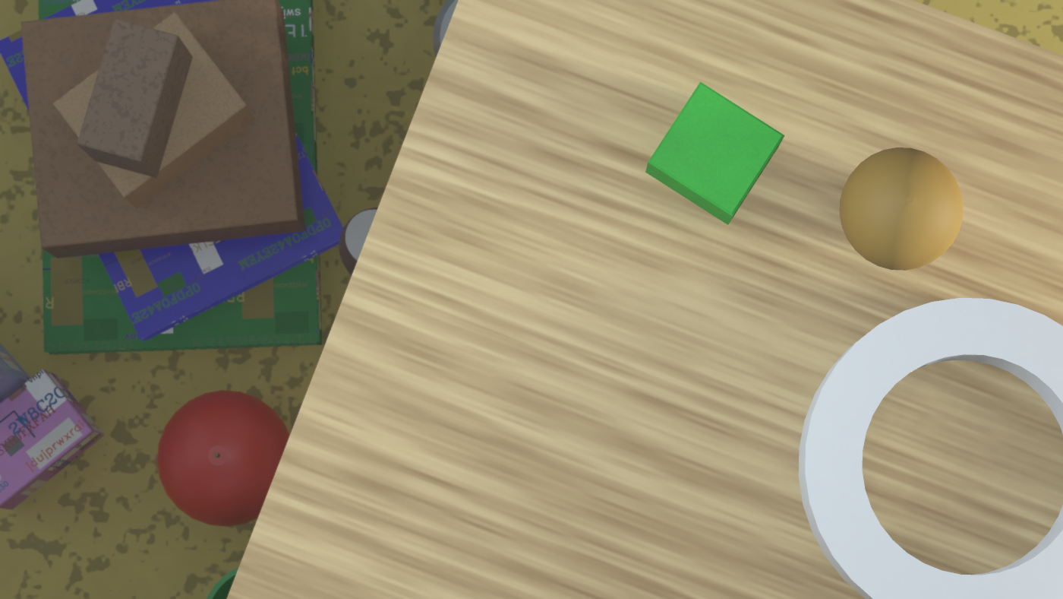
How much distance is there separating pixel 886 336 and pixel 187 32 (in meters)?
0.629

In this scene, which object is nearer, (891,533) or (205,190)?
(891,533)

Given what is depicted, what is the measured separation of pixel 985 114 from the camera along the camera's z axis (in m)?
0.945

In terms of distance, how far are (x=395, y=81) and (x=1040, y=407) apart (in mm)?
700

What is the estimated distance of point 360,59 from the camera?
1.563 meters

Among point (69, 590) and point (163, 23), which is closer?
point (163, 23)

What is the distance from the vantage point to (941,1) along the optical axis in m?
1.565

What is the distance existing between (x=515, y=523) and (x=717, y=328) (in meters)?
0.100

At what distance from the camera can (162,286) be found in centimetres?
151.7

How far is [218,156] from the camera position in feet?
4.837

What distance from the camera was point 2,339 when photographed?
1.547 m

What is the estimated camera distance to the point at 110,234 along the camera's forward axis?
147.0 cm

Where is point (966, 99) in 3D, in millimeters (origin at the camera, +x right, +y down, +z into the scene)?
(156, -72, 945)

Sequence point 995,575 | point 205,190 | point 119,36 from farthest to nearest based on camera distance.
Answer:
point 205,190, point 119,36, point 995,575

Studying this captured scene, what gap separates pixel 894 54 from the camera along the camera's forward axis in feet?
3.108

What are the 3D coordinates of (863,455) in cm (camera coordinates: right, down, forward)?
(11.8, 5.5, 93.2)

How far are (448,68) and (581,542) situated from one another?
0.578ft

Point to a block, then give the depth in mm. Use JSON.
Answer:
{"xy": [714, 153], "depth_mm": 919}
